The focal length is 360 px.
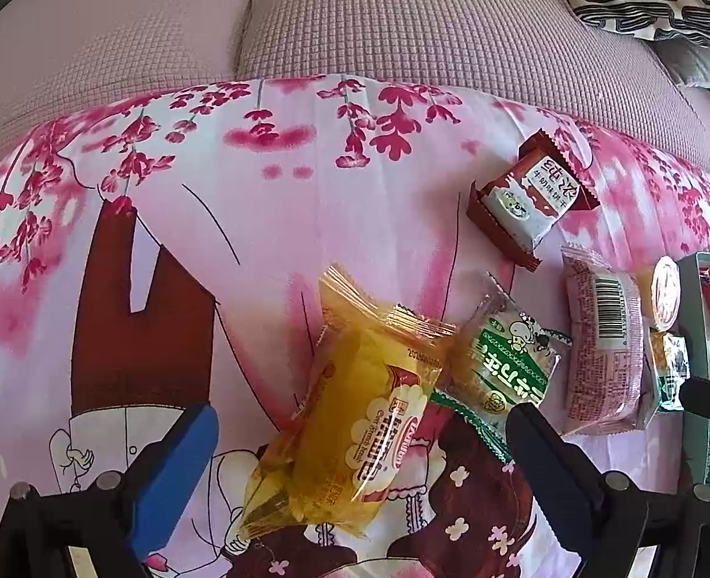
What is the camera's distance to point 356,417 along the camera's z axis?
0.11 metres

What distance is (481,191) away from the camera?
0.581ft

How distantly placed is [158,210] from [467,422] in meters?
0.19

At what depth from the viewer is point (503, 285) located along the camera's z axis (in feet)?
0.60

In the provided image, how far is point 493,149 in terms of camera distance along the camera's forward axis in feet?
0.67

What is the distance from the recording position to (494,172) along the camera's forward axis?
0.20 m

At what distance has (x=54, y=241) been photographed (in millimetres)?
154

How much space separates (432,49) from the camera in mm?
233

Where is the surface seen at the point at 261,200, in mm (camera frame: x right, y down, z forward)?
(-48, -46, 177)

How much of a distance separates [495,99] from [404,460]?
0.24 m

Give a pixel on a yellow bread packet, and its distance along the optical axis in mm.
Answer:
(355, 464), 108 mm

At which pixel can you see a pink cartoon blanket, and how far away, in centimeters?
[274, 231], 17.3 centimeters

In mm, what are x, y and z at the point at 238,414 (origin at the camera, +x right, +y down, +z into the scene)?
(-52, 55, 146)

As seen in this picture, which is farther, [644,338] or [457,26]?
[457,26]

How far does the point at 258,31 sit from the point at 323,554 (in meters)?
0.39

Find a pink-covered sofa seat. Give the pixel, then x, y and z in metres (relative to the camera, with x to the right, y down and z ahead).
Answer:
[419, 4], at (0.056, -0.255, 0.240)

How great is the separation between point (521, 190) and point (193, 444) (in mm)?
189

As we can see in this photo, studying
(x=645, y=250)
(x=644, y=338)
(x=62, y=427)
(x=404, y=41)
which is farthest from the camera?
(x=404, y=41)

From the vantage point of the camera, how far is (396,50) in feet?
0.76

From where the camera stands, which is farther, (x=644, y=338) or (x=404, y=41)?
(x=404, y=41)
